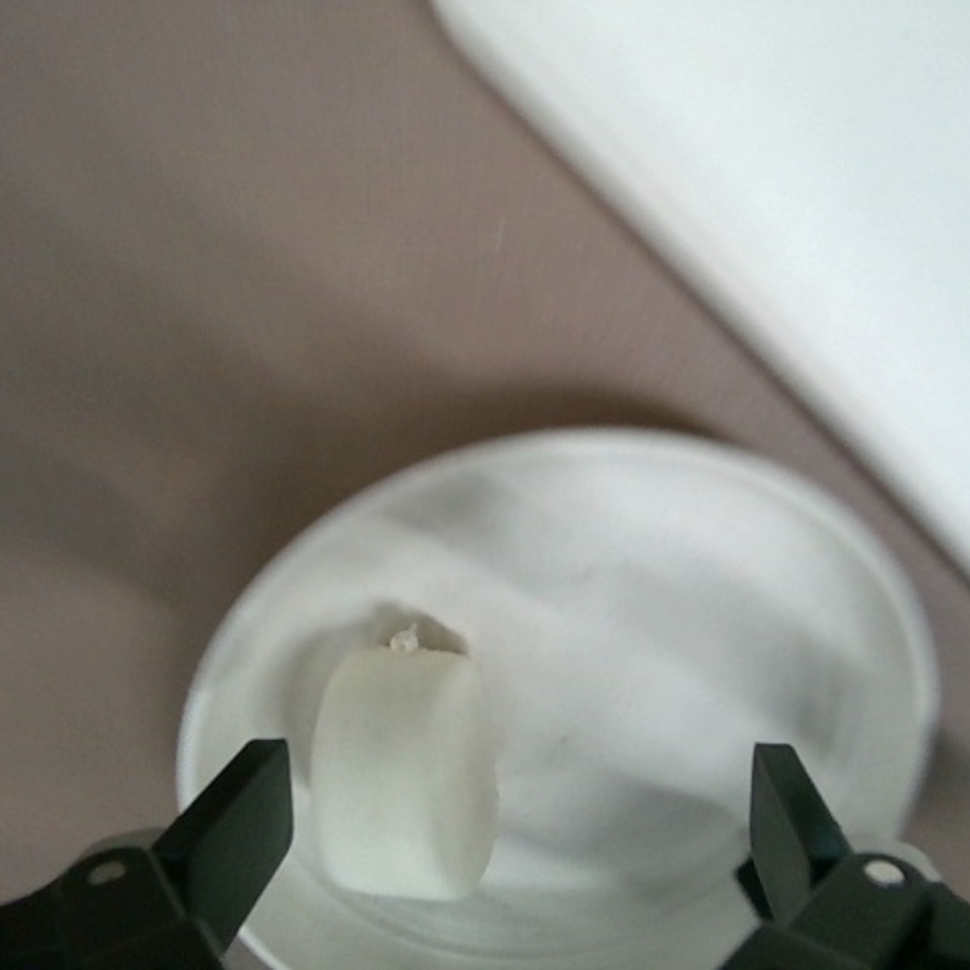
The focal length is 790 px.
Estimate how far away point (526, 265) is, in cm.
18.0
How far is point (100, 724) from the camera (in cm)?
20.8
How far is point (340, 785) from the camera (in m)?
0.17
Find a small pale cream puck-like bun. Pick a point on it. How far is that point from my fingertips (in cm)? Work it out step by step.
Where the fingertips would meet: pixel (520, 789), depth ≈ 16.4 cm
Small pale cream puck-like bun: pixel (403, 781), depth ≈ 17.4 cm
Ahead = object depth - fingertip depth = 17.4 - 16.4 = 1.0 cm
Right of the fingertips ≈ -2.7 cm
Down from the fingertips ≈ 0.2 cm
Total distance = √(ahead² + right² + down²) = √(1.0² + (-2.7)² + 0.2²) = 2.9 cm
